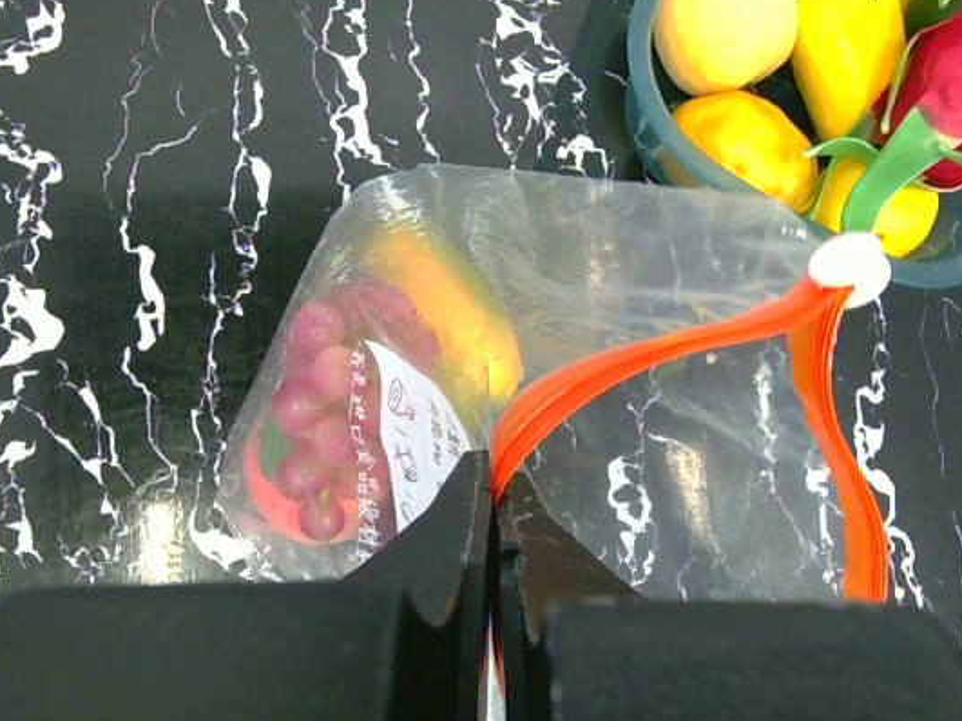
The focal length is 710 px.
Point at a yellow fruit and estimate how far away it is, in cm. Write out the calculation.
Position in the image: (740, 127)
Opposite edges: (692, 100), (816, 179)
Apparent size = √((816 − 692)² + (179 − 100)²) = 147 px
True size ≈ 8.1 cm
Distance = focal length × true size / apparent size = 710 × 8.1 / 147 = 39.1 cm
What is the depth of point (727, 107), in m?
0.381
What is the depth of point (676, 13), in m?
0.381
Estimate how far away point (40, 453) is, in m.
0.329
